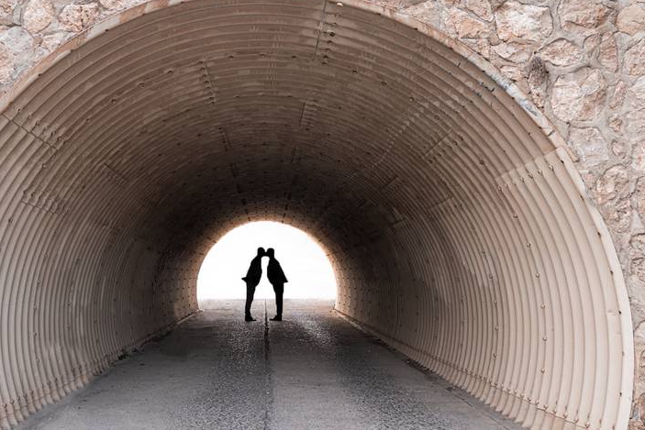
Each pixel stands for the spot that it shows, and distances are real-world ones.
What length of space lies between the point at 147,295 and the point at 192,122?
5.80m

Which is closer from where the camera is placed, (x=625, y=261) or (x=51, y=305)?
(x=625, y=261)

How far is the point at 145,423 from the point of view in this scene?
19.5ft

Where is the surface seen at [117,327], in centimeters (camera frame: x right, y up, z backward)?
(-321, -177, -973)

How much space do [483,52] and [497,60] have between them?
13 centimetres

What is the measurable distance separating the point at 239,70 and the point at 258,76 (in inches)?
10.1

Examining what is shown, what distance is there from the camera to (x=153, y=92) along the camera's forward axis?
235 inches

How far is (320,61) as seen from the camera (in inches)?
231

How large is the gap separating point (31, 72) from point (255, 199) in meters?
8.82

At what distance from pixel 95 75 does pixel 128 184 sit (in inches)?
105

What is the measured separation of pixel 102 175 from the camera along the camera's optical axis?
6.84m

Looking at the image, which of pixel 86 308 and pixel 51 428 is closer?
pixel 51 428

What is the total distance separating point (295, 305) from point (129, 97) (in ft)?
55.3

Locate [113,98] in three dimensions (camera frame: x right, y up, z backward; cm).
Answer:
(-189, 105, -569)

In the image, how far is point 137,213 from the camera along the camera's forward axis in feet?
29.3

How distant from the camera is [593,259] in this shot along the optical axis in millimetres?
5013

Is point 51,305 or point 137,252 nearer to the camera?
point 51,305

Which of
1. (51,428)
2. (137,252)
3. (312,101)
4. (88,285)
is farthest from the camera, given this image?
(137,252)

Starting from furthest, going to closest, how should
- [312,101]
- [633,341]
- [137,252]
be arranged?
[137,252] > [312,101] > [633,341]

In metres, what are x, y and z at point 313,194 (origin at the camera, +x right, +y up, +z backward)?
(-0.18, 0.38, -12.12)

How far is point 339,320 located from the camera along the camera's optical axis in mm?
17000

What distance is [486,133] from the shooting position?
5.58m

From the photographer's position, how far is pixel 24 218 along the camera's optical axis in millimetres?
5720
